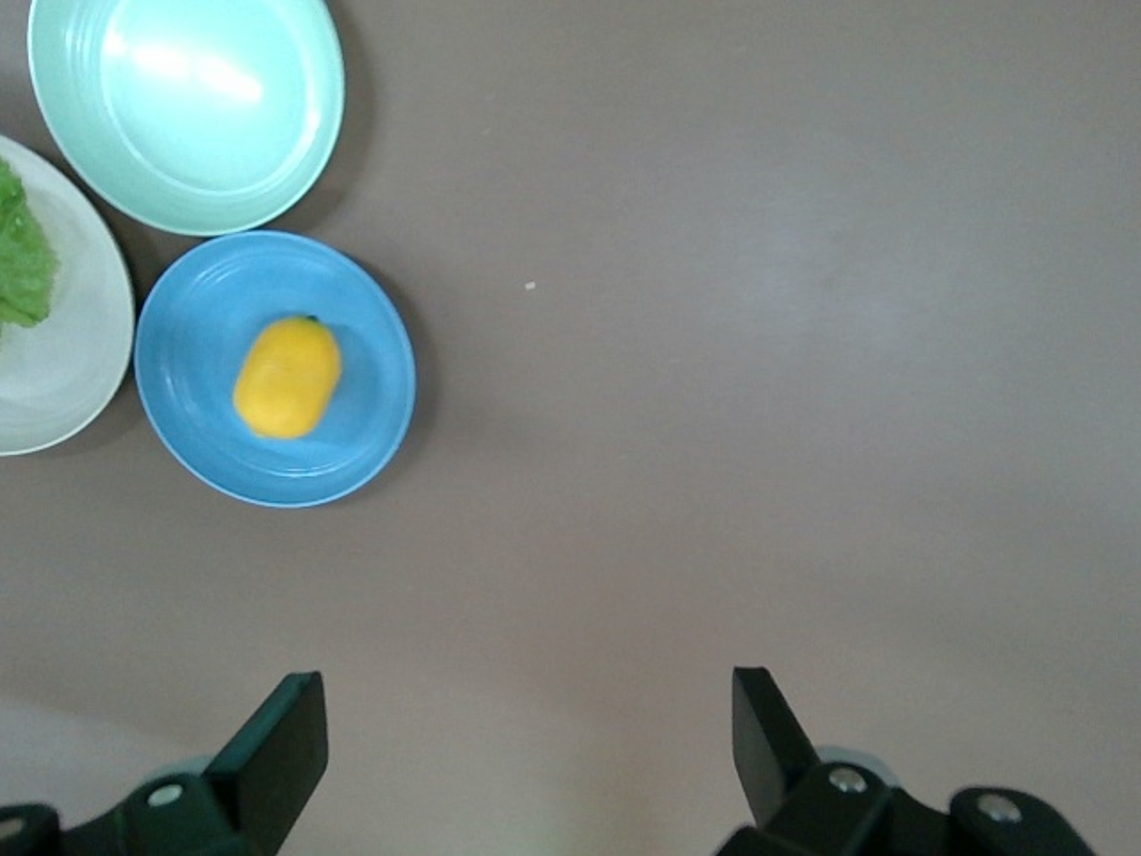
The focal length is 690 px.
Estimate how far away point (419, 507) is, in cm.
53.3
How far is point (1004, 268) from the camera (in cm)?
48.6
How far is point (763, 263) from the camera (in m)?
0.487
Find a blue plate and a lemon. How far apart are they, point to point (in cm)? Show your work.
Blue plate: at (198, 341), depth ≈ 48.8 cm
Lemon: at (287, 375), depth ≈ 44.7 cm
Gap across the image ≈ 8.6 cm
Depth gap = 48.8 - 44.7 = 4.1 cm
Total distance = √(gap across the image² + depth gap²) = √(8.6² + 4.1²) = 9.5 cm
